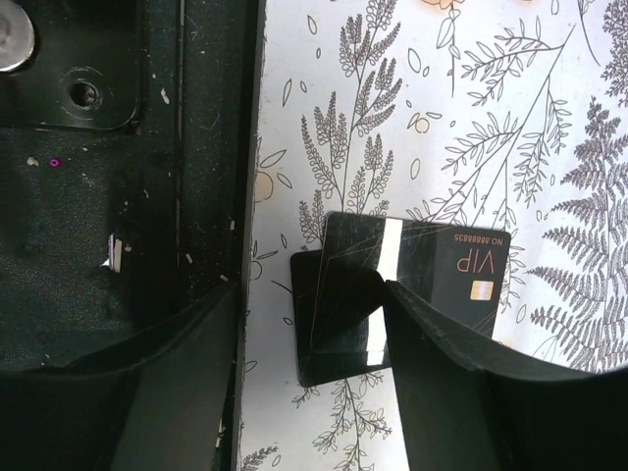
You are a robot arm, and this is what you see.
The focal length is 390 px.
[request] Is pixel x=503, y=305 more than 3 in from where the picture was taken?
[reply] Yes
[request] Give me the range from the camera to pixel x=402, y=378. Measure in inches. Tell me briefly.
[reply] Close to 4.5 in.
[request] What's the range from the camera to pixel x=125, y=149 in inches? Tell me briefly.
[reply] Roughly 4.8 in from the viewpoint.
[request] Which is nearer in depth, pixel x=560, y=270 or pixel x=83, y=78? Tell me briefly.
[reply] Pixel x=83, y=78 is closest.
